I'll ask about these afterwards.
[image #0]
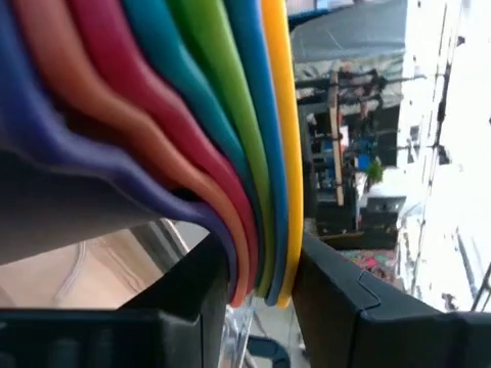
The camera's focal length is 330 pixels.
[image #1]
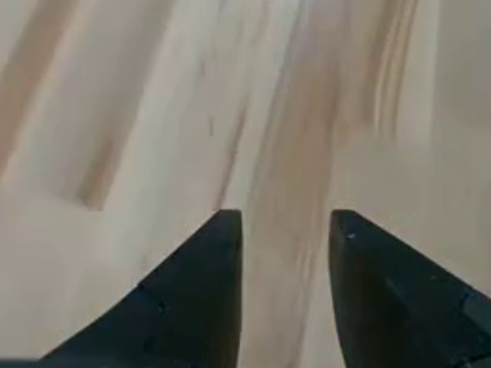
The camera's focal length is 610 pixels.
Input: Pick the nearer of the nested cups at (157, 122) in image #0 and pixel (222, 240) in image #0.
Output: Pretty sure it's the nested cups at (157, 122) in image #0.
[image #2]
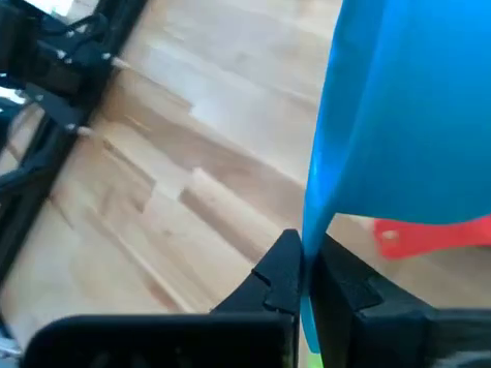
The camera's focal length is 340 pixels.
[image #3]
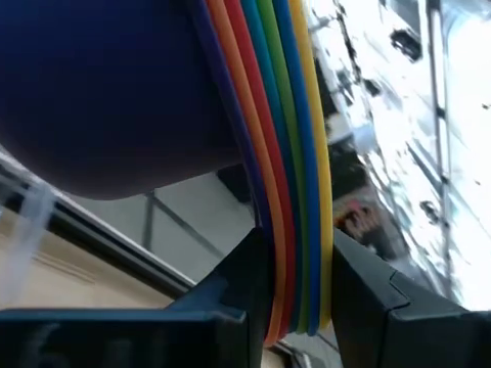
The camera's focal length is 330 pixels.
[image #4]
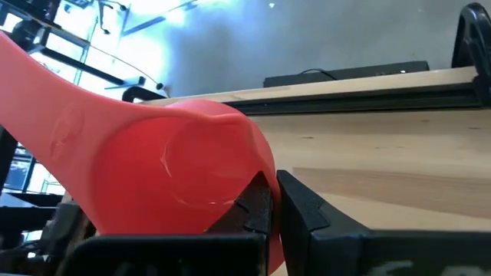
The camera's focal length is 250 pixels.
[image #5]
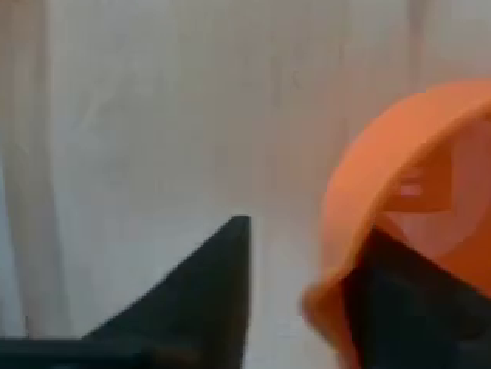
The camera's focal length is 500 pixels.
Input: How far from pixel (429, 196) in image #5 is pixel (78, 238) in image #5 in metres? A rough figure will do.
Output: Roughly 0.1 metres.
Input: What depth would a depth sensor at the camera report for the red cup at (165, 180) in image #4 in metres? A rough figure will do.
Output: The camera is 0.1 metres from the red cup at (165, 180) in image #4.
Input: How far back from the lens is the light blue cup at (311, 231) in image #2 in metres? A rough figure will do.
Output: That's 0.1 metres.
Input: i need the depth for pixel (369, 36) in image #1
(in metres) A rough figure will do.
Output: Maybe 0.3 metres.
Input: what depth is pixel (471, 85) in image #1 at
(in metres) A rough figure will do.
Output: Close to 0.3 metres.
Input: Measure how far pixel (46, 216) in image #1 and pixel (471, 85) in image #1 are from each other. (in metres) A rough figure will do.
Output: I get 0.2 metres.
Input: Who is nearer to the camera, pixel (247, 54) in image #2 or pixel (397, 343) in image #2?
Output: Pretty sure it's pixel (397, 343) in image #2.
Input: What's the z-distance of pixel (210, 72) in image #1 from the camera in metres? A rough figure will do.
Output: 0.3 metres.
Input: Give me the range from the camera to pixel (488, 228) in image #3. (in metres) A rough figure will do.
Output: The camera is 3.3 metres from pixel (488, 228) in image #3.
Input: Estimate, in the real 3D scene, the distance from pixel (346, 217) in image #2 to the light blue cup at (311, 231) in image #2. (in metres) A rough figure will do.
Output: Close to 0.2 metres.
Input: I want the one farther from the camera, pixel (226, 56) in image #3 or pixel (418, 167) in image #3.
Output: Pixel (418, 167) in image #3 is more distant.
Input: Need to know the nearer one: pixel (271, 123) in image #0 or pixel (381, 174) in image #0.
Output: Pixel (271, 123) in image #0.
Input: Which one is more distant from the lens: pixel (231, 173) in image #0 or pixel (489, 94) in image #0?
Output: Pixel (489, 94) in image #0, it's more distant.
